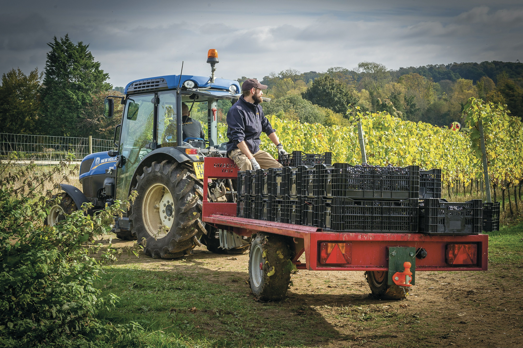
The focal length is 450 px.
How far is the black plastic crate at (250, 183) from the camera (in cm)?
520.7
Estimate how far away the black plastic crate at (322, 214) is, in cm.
381.6
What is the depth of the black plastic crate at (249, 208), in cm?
521.9
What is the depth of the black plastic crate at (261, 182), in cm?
492.2
